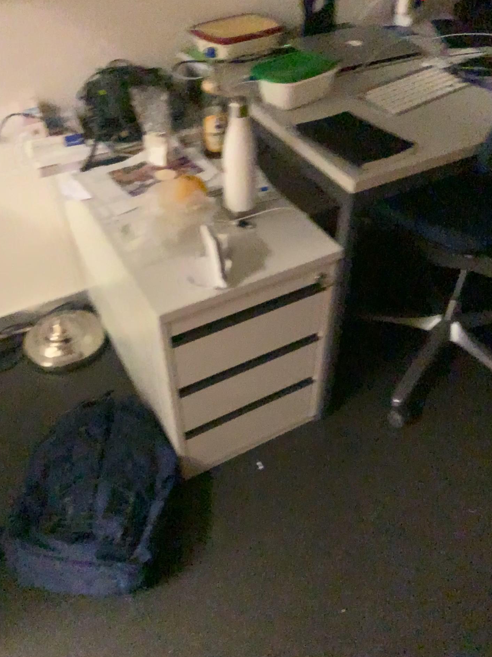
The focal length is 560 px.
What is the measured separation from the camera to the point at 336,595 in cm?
126

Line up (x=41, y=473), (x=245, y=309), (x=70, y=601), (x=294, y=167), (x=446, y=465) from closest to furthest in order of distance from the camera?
(x=245, y=309) → (x=70, y=601) → (x=41, y=473) → (x=446, y=465) → (x=294, y=167)

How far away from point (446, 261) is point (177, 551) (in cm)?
109

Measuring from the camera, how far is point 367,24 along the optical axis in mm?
1746

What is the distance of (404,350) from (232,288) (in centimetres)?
90

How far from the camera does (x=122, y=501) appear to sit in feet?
4.15

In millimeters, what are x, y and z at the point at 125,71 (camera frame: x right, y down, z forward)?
(-327, -697, 1502)

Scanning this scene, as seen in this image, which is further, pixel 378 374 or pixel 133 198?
pixel 378 374

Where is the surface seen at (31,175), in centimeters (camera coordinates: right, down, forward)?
(-61, -43, 157)

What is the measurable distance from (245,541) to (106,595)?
34 centimetres

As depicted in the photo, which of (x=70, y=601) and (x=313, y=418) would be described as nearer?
(x=70, y=601)

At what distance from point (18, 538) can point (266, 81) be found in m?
1.23

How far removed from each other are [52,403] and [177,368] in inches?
26.0

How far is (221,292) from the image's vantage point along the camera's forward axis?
3.55 feet

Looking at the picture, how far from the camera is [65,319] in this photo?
1858 mm

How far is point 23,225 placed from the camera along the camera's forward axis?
1.66 m

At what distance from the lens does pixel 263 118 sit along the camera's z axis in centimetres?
122

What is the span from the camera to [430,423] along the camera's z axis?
1.59 m

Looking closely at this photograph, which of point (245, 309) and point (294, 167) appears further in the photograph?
point (294, 167)

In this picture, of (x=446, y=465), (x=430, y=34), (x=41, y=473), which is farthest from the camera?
(x=430, y=34)

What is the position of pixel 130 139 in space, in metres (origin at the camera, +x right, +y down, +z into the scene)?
(-0.30, -0.49, 1.43)

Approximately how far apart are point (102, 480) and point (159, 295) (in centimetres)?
51

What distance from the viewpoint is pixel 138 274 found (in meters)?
1.11
